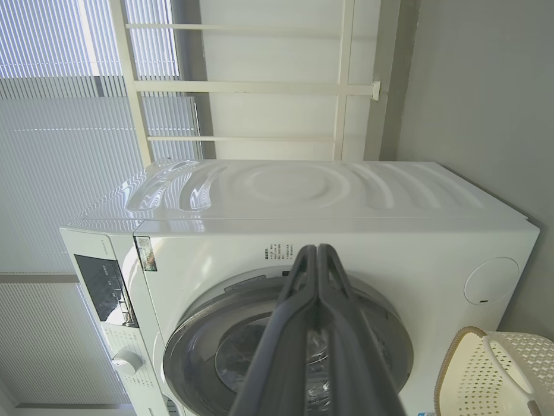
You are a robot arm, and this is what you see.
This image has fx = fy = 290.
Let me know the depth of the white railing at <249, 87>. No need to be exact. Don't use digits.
One hundred ten centimetres
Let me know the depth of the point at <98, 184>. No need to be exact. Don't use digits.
One hundred thirty-eight centimetres
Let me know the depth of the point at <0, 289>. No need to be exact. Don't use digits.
One hundred sixty-one centimetres
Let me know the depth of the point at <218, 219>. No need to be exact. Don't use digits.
Forty-seven centimetres
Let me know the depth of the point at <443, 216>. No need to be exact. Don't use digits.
Forty-seven centimetres
